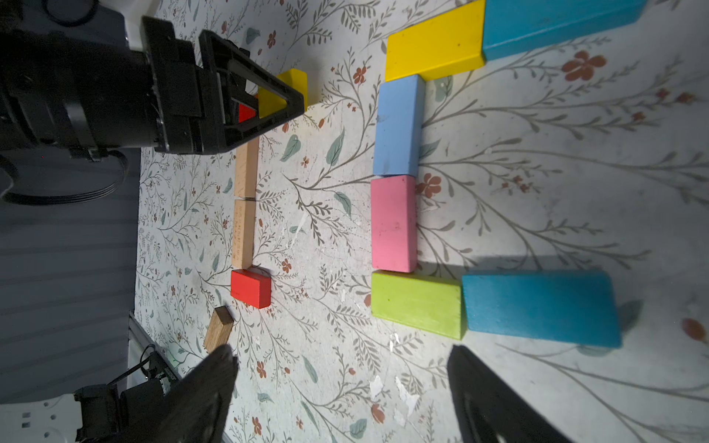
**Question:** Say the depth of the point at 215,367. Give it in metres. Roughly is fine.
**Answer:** 0.08

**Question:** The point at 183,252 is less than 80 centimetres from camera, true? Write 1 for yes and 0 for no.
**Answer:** 1

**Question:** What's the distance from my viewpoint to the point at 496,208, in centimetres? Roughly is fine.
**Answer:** 15

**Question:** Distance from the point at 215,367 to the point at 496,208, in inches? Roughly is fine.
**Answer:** 6

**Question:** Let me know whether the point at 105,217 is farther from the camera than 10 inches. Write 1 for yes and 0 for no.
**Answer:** 1

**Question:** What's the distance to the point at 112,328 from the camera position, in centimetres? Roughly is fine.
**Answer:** 61

